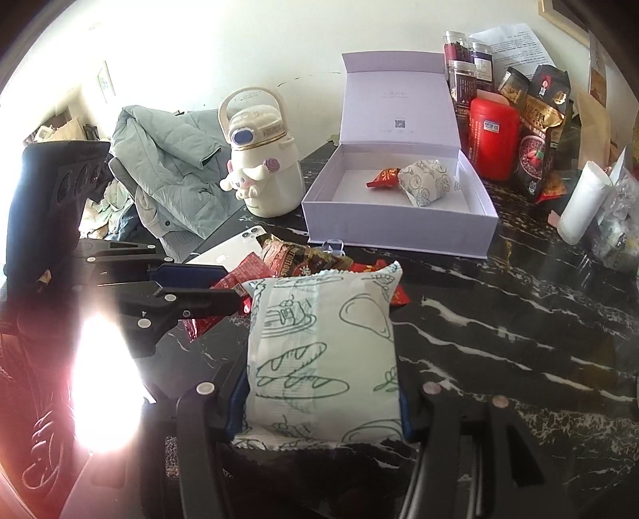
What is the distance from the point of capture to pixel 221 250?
0.326 metres

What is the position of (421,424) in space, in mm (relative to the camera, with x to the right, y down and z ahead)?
(33, 46, 62)

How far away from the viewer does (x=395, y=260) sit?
27.0 centimetres

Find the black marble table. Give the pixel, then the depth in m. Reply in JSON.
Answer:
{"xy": [519, 339], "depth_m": 0.171}

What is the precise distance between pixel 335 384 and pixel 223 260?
0.907ft

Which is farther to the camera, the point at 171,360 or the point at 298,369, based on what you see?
the point at 171,360

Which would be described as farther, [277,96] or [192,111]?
[192,111]

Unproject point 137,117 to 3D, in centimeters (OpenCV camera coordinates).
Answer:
(-64.7, -57.2, 55.8)

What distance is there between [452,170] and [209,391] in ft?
1.567

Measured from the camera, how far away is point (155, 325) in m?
0.104

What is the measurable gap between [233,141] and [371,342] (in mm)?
295

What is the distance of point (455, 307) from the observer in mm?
213

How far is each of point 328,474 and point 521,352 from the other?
0.654ft

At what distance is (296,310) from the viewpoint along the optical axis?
94 millimetres

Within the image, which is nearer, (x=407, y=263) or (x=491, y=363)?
(x=491, y=363)

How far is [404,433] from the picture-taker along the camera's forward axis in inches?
2.49

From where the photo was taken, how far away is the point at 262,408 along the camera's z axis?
0.073m

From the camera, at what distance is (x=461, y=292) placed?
8.77 inches
